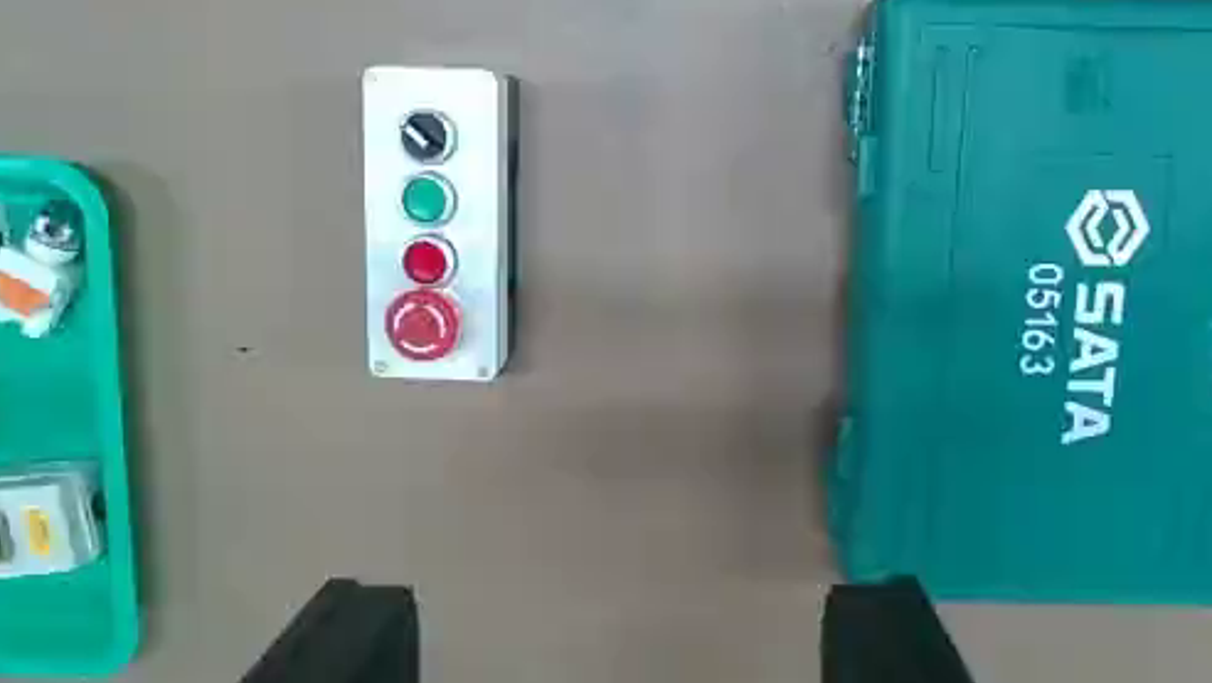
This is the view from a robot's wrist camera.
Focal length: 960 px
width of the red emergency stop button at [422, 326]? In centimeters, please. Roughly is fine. 4
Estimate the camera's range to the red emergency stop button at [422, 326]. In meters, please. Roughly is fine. 0.51
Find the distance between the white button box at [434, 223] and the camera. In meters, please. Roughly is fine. 0.51
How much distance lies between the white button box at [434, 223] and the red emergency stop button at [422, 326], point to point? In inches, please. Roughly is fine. 2
